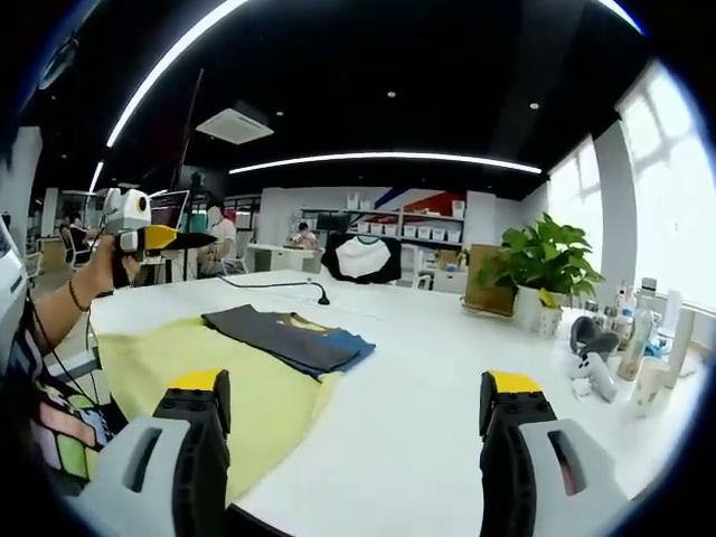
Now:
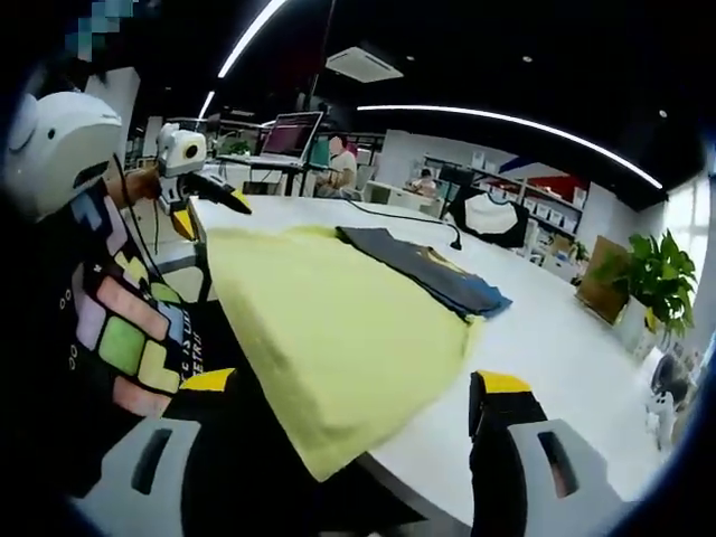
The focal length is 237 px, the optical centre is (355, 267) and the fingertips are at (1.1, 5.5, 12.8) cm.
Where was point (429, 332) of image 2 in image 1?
[280, 402]
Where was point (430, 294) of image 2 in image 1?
[285, 363]
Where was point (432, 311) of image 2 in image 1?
[285, 380]
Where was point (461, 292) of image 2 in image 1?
[315, 353]
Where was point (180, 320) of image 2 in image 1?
[100, 424]
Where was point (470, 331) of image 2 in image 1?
[320, 391]
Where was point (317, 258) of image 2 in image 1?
[185, 352]
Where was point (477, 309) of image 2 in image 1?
[328, 367]
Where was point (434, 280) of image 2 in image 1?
[290, 348]
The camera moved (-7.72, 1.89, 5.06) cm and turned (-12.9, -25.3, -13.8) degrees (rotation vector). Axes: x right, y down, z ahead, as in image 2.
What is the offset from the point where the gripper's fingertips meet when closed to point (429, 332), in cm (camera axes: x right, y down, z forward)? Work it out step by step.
Match in image 1: (280, 402)
Lens distortion: too large to triangulate
Depth ~ 23.0 cm
Right of the camera ~ 7.6 cm
Down from the camera ~ 6.7 cm
From the fingertips = (right, down, depth) - fingertips = (7.6, 6.7, 23.0) - (1.1, 5.5, 12.8) = (6.5, 1.2, 10.2) cm
Between the fingers? no
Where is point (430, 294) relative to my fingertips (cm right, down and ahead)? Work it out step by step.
Match in image 1: (285, 363)
Lens distortion: too large to triangulate
Depth ~ 31.4 cm
Right of the camera ~ 10.3 cm
Down from the camera ~ 3.7 cm
From the fingertips = (right, down, depth) - fingertips = (10.3, 3.7, 31.4) - (1.1, 5.5, 12.8) = (9.2, -1.8, 18.6) cm
Between the fingers? no
